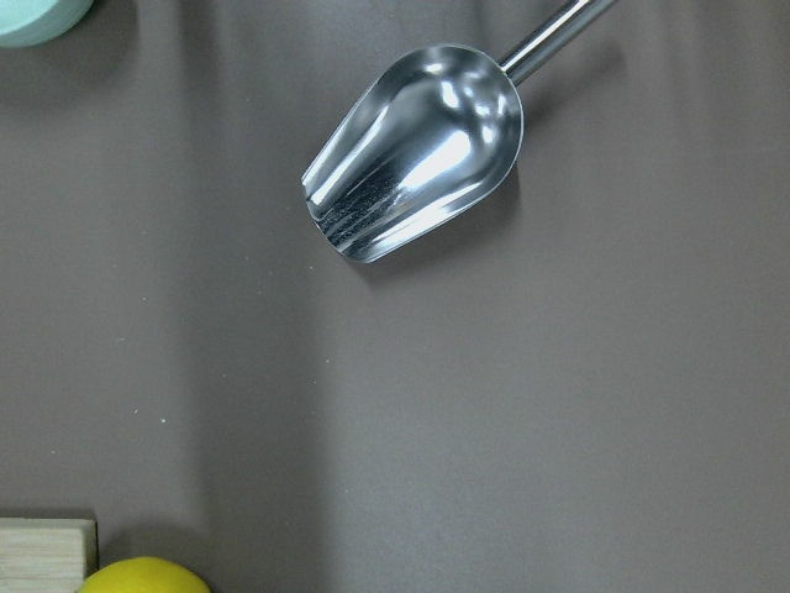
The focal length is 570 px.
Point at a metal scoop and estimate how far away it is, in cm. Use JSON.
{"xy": [415, 153], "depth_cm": 34.4}
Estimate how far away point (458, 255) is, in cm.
37.5
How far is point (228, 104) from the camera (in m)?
0.382
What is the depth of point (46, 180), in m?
0.388
